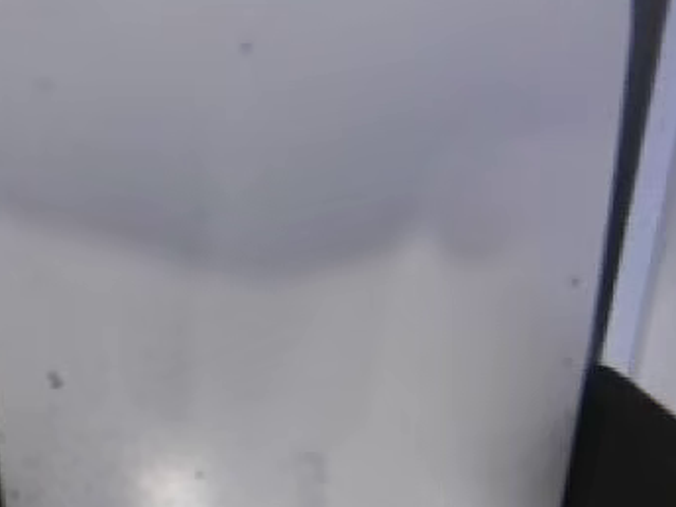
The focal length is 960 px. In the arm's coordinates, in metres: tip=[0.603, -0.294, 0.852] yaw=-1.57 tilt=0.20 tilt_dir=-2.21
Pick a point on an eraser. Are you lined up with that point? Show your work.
Eraser: at (280, 185)
Where the gripper would land: (284, 429)
Gap right in the picture ≈ -0.002 m
Gap up in the picture ≈ 0.039 m
Picture right, in the arm's axes = (cos(yaw), sin(yaw)) = (cos(-1.57), sin(-1.57)) = (0.001, -1.000)
Picture up, in the arm's axes = (-sin(yaw), cos(yaw)) = (1.000, 0.001)
Move = gap right · picture right + gap up · picture up = -0.002 · (0.001, -1.000) + 0.039 · (1.000, 0.001) = (0.039, 0.002) m
New position = tip + move = (0.603, -0.294) + (0.039, 0.002) = (0.642, -0.292) m
Length of the move = √(0.039² + 0.002²) = 0.039 m
Lined up (within 0.02 m)? 0.039 ≥ 0.02, so no
